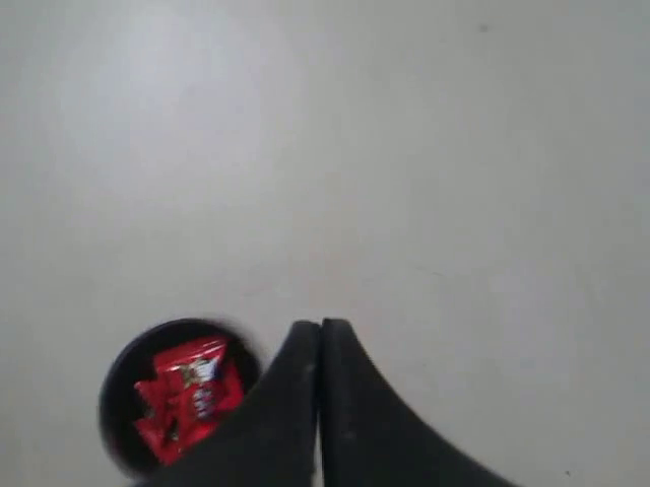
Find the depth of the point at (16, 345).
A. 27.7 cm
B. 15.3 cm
A. 27.7 cm
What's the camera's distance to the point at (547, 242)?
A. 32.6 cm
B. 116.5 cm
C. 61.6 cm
A. 32.6 cm
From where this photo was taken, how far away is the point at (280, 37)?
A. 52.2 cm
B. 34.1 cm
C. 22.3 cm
B. 34.1 cm
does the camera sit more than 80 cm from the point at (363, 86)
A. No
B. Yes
A. No
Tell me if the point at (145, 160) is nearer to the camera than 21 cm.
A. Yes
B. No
B. No
